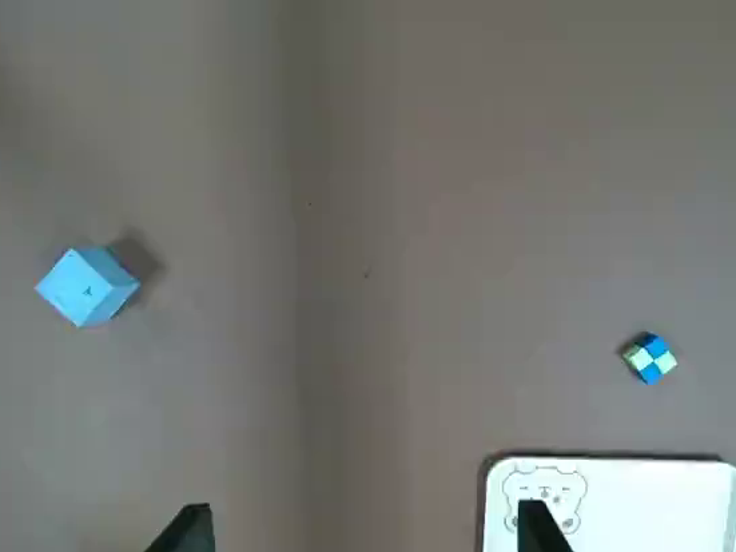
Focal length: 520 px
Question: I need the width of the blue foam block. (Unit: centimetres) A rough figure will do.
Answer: 8 cm

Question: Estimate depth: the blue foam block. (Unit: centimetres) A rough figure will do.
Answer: 54 cm

